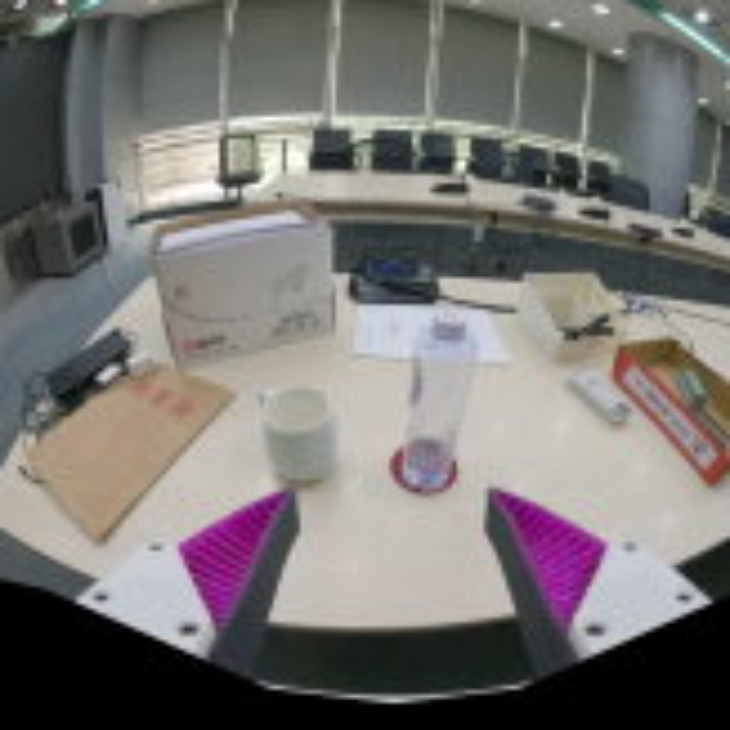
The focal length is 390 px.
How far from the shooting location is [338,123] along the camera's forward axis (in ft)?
14.661

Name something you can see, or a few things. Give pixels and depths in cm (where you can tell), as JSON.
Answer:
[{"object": "white cup", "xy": [302, 432]}, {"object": "brown board", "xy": [127, 445], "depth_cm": 50.6}, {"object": "white box", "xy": [244, 284], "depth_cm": 63.1}, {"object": "colourful packet", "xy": [691, 387], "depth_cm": 59.1}, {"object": "clear bottle", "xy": [436, 405]}, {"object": "red coaster", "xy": [400, 472]}]

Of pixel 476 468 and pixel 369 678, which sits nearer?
pixel 476 468

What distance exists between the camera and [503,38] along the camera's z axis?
3.814 metres

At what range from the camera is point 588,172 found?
16.750ft

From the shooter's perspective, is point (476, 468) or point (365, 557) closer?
point (365, 557)

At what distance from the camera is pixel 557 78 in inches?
165.53

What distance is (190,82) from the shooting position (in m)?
3.690

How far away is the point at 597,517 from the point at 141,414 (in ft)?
2.297

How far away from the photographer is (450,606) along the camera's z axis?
0.350 m

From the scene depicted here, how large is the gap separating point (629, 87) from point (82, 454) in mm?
5714

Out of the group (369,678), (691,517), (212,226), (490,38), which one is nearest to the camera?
(691,517)

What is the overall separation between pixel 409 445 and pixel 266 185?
7.121 feet

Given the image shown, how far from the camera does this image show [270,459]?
1.549 ft

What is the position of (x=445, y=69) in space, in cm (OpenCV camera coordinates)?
(101.9, -403.8, 413.3)

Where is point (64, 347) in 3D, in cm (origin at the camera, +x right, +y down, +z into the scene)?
(-205.0, -9.0, 204.9)

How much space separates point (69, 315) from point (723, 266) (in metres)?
4.979

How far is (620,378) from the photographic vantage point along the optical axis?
2.121 feet
